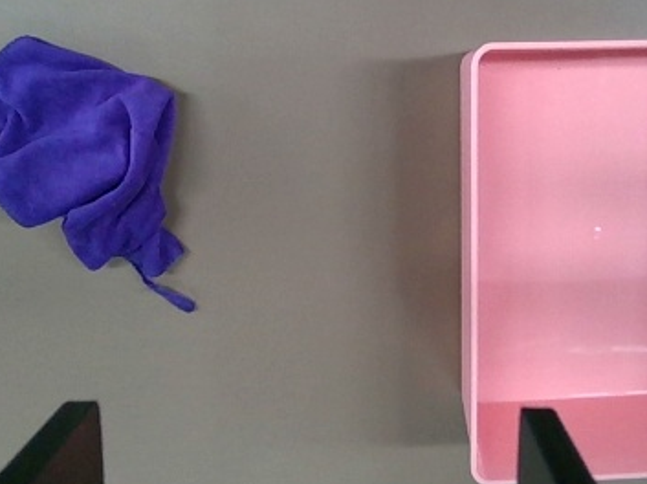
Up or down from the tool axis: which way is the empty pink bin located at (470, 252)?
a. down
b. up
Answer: a
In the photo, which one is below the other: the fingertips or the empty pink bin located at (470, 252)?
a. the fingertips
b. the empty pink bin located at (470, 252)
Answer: a
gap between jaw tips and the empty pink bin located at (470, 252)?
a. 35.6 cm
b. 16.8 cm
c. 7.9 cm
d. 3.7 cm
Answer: a
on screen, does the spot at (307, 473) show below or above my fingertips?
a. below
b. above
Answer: a
